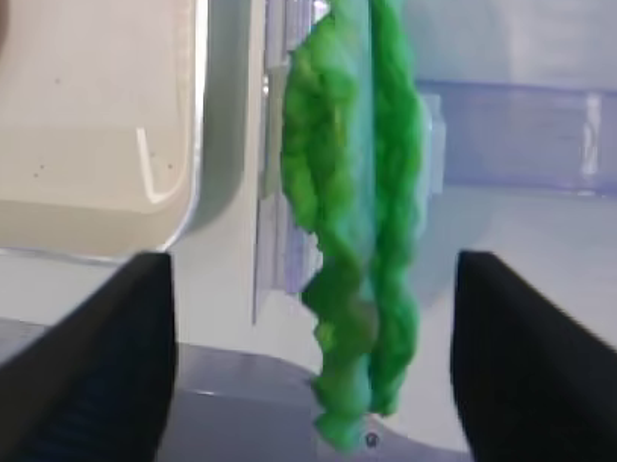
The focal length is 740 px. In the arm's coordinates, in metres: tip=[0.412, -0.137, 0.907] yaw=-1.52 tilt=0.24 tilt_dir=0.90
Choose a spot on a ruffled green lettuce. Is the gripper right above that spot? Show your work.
Ruffled green lettuce: pixel (357, 156)
Spot straight below the gripper: (312, 299)
Gap right in the picture ~ 0.006 m
Gap up in the picture ~ 0.025 m
Picture right, in the arm's axes = (cos(yaw), sin(yaw)) = (cos(-1.52), sin(-1.52)) = (0.051, -0.999)
Picture up, in the arm's axes = (-sin(yaw), cos(yaw)) = (0.999, 0.051)
Move = gap right * picture right + gap up * picture up = 0.006 * (0.051, -0.999) + 0.025 * (0.999, 0.051) = (0.025, -0.005) m
Goal = tip + move = (0.412, -0.137) + (0.025, -0.005) = (0.437, -0.142) m
Distance to move = sqrt(0.025**2 + (-0.005)**2) = 0.025 m
Lined up (within 0.02 m)? 0.025 >= 0.02, so no
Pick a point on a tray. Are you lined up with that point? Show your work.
Tray: pixel (182, 35)
Spot straight below the gripper: (312, 299)
Gap right in the picture ~ -0.067 m
Gap up in the picture ~ 0.033 m
Picture right, in the arm's axes = (cos(yaw), sin(yaw)) = (cos(-1.52), sin(-1.52)) = (0.051, -0.999)
Picture up, in the arm's axes = (-sin(yaw), cos(yaw)) = (0.999, 0.051)
Move = gap right * picture right + gap up * picture up = -0.067 * (0.051, -0.999) + 0.033 * (0.999, 0.051) = (0.030, 0.069) m
Goal = tip + move = (0.412, -0.137) + (0.030, 0.069) = (0.442, -0.068) m
Distance to move = sqrt(0.030**2 + 0.069**2) = 0.075 m
Lined up (within 0.02 m)? 0.075 >= 0.02, so no
